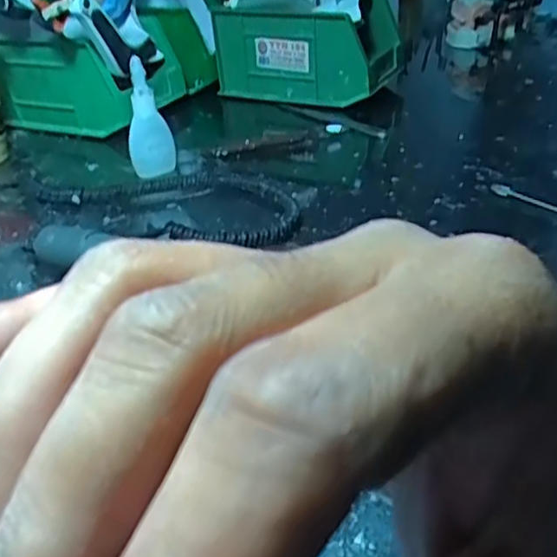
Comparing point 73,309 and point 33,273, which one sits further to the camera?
point 33,273

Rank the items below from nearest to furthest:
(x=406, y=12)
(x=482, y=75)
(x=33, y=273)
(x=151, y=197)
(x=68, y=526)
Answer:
(x=68, y=526), (x=33, y=273), (x=151, y=197), (x=482, y=75), (x=406, y=12)

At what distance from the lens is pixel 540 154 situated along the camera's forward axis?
48.5cm

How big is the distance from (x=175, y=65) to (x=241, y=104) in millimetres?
81

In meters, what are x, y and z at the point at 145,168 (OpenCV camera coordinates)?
(-0.106, -0.088, 0.519)

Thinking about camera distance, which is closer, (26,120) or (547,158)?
(547,158)

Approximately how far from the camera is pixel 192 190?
48.4 centimetres

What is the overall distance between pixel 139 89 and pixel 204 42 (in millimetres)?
217

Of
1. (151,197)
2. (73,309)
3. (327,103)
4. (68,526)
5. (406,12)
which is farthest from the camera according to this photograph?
(406,12)

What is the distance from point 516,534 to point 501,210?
0.37 m

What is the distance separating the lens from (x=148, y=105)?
492 mm

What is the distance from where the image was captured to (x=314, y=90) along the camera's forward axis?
644mm

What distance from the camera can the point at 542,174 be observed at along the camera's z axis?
46.0cm

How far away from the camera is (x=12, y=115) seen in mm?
646

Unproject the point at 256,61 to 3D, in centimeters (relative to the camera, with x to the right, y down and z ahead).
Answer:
(-2.2, -22.2, 66.3)

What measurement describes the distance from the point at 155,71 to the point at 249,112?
10.1cm

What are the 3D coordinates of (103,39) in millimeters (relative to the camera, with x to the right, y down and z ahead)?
(-142, -195, 532)

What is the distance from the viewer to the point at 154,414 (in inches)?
2.91

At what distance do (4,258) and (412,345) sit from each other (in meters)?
0.39

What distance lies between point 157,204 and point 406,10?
925 millimetres

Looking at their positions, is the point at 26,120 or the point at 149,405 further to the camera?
the point at 26,120

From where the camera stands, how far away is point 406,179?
0.48 metres

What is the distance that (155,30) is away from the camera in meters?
0.63
